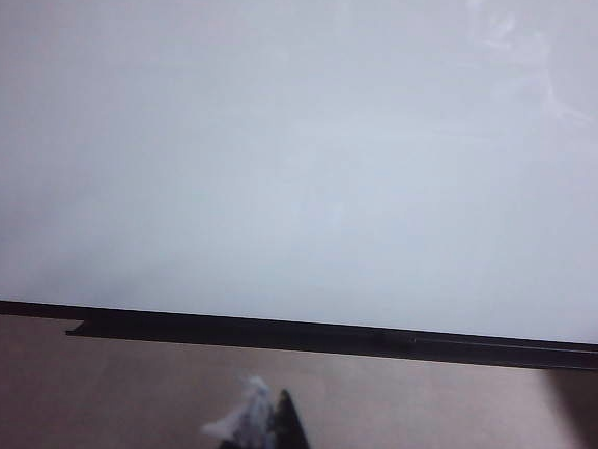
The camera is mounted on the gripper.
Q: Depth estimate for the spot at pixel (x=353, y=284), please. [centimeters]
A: 44.5 centimeters
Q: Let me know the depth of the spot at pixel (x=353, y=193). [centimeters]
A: 40.6 centimeters
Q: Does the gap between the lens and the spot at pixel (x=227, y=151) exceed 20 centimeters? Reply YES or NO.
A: YES
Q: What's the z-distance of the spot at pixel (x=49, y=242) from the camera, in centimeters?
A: 46.6 centimeters
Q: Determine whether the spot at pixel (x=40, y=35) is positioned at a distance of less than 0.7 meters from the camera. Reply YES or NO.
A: YES
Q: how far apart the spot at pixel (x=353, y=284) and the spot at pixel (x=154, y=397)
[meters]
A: 1.026 meters
